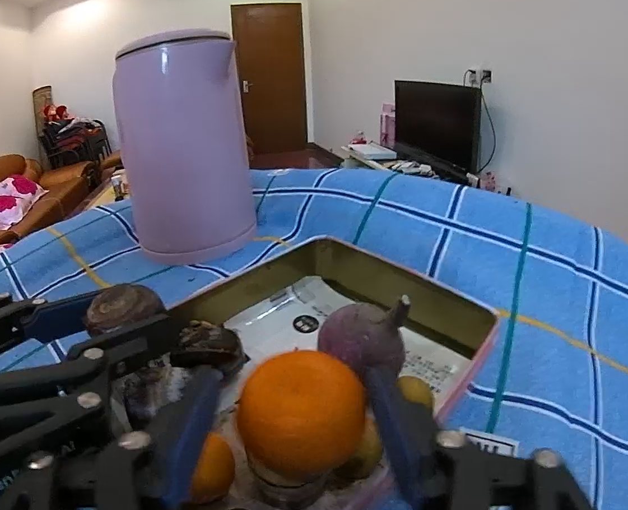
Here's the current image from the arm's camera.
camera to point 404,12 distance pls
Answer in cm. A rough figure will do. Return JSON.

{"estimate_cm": 191}

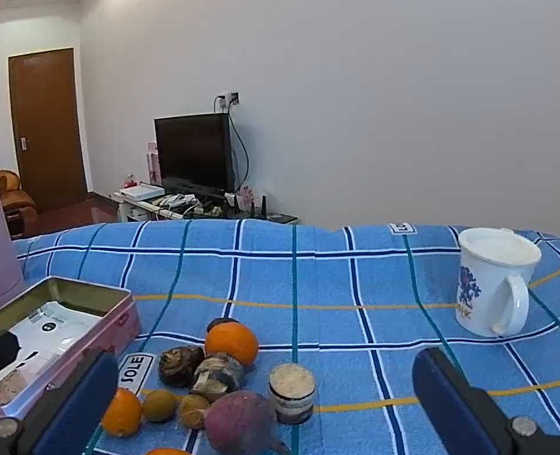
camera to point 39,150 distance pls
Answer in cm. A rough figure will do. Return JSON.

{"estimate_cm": 359}

